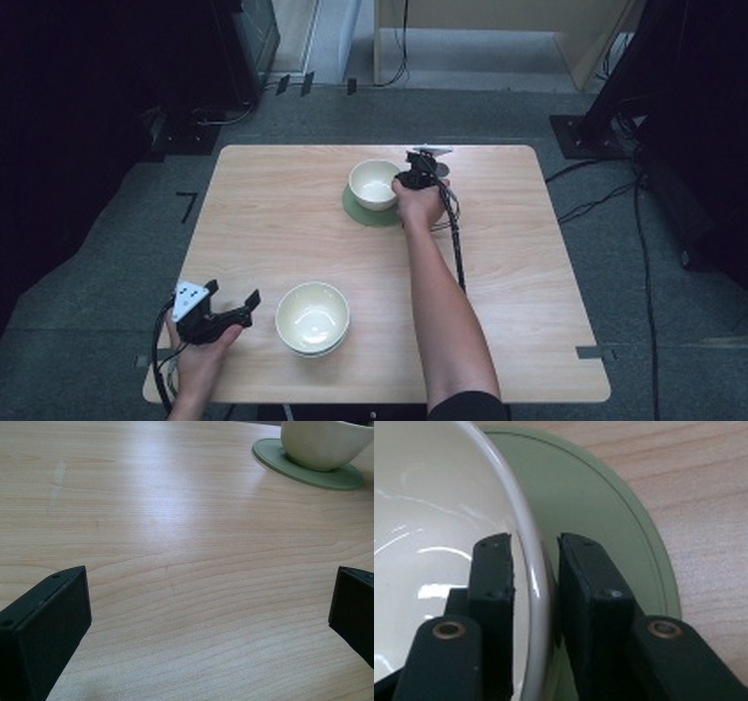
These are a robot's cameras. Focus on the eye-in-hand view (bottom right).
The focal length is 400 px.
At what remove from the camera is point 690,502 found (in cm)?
13.6

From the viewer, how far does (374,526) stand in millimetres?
145

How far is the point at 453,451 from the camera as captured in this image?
0.361 feet

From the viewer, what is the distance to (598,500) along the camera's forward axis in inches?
5.52

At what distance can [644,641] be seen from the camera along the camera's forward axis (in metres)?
0.07

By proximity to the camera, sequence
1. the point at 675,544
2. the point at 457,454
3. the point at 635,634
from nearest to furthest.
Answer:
the point at 635,634, the point at 457,454, the point at 675,544

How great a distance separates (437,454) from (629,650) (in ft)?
0.27

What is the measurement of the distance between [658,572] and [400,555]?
0.09m

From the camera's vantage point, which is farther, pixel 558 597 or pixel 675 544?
pixel 675 544

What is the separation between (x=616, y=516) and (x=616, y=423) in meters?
0.04

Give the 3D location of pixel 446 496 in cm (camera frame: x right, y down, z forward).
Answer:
(-4.1, -2.3, 13.7)

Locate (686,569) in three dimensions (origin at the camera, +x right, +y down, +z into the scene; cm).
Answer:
(3.9, 0.3, 13.2)

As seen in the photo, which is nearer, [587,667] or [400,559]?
[587,667]

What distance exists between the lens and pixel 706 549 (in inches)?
5.20

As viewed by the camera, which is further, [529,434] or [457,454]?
[529,434]

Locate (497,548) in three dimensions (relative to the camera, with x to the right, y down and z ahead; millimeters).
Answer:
(-14, -3, 89)

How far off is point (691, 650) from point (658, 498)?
3.21 inches

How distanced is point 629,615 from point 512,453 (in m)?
0.10

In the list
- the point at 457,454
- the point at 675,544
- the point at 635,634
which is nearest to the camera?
the point at 635,634

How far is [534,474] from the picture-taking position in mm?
149

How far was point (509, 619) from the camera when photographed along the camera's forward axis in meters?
0.07

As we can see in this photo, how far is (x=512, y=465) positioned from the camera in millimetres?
153

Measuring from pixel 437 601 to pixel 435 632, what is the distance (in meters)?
0.08
